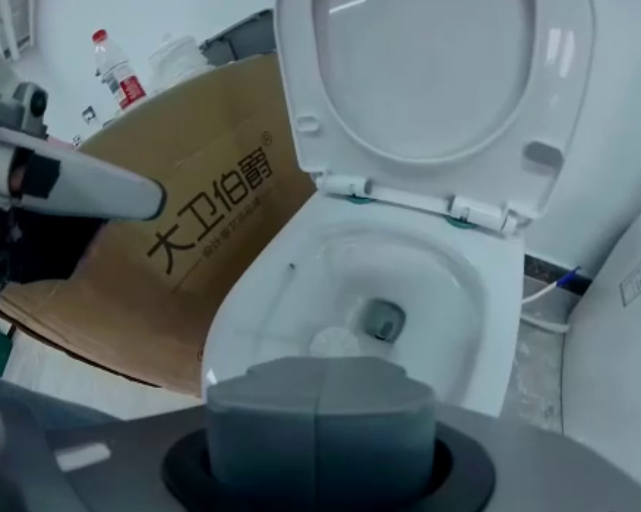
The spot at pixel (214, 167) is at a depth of 41.2 centimeters.
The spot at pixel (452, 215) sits 27.0 centimeters from the camera.
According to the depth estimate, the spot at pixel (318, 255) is 38.2 centimeters from the camera.
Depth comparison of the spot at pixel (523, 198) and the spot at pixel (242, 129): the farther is the spot at pixel (242, 129).
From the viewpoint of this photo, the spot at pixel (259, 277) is 31.8 centimeters away.
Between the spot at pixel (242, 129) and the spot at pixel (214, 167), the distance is 10.5 centimeters.
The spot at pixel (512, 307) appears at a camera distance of 19.3 centimeters.
